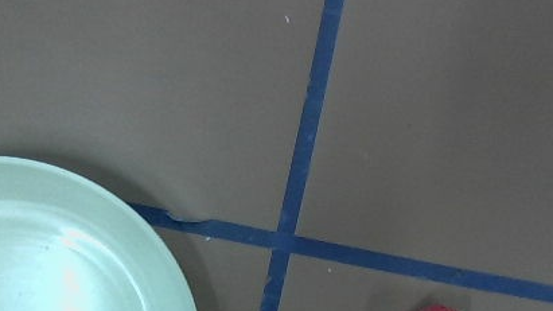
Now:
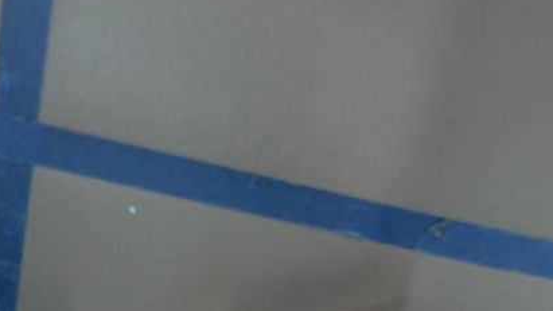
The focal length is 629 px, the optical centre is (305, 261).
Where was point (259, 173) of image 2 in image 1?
[382, 252]
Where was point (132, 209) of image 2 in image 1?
[329, 270]
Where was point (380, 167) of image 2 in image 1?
[432, 248]
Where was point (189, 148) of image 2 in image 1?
[353, 243]
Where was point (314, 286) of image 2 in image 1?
[406, 302]
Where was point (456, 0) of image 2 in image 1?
[459, 181]
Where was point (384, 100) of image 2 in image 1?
[433, 220]
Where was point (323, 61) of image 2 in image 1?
[408, 206]
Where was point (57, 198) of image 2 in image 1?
[298, 266]
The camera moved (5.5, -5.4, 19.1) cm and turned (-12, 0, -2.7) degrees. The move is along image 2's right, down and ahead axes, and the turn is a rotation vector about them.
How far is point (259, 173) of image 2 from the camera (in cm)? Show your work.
Same point in image 1: (382, 252)
Lens distortion: small
Without the rotation = (382, 252) rotated by (12, 0, 2.7) degrees = (387, 122)
Shift in x = 387 - 259 = 128 px
Pixels from centre = 387 - 305 = 82 px
Depth = (focal length * move right - pixels from centre * move ahead) / shift = (629 * 5.5 - 82 * 19.1) / 128 = (3459.5 - 1566.2) / 128 = 1893.3 / 128 = 14.8 cm
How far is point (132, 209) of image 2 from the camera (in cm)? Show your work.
Same point in image 1: (329, 270)
Lens distortion: small
Without the rotation = (329, 270) rotated by (12, 0, 2.7) degrees = (332, 138)
Shift in x = 332 - 132 = 200 px
Pixels from centre = 332 - 305 = 27 px
Depth = (focal length * move right - pixels from centre * move ahead) / shift = (629 * 5.5 - 27 * 19.1) / 200 = (3459.5 - 515.7) / 200 = 2943.8 / 200 = 14.7 cm
